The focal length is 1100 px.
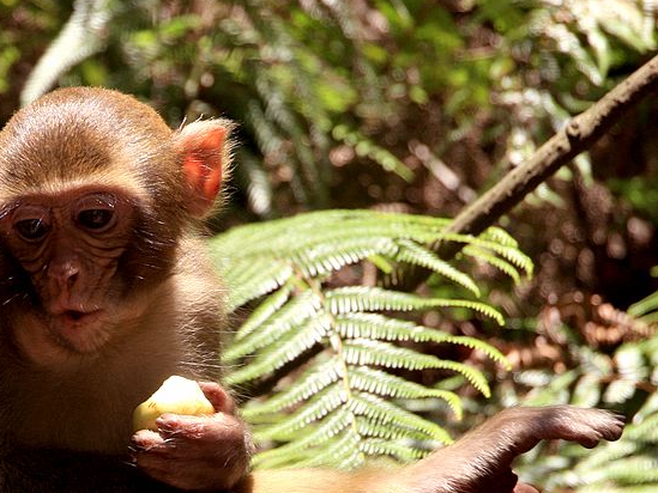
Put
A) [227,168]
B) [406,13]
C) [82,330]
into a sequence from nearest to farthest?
[82,330] < [227,168] < [406,13]

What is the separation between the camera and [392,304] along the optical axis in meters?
4.01

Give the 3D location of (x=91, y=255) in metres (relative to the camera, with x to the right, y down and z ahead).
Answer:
(-0.70, 0.03, 3.22)

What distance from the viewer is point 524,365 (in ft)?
18.6

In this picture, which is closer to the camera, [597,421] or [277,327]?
[597,421]

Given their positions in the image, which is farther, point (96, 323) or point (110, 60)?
point (110, 60)

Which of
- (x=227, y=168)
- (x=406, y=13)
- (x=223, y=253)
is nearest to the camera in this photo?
(x=227, y=168)

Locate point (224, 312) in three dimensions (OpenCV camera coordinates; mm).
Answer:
(-384, 245, 4060)

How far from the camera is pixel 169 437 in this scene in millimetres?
2949

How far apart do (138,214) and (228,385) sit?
2.83 feet

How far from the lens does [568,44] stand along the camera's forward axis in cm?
615

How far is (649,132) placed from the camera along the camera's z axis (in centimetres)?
728

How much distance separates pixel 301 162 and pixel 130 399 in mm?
3321

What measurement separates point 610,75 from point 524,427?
417 centimetres

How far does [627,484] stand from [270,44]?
10.5 feet

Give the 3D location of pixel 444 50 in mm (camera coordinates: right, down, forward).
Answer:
(760, -1297, 7358)

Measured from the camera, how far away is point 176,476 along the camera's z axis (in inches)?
118

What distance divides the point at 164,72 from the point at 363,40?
144 centimetres

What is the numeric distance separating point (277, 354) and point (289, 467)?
459 mm

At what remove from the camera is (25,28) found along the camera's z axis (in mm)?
7813

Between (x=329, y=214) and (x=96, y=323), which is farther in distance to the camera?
(x=329, y=214)

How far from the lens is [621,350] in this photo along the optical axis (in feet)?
18.4

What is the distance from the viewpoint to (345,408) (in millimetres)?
3691
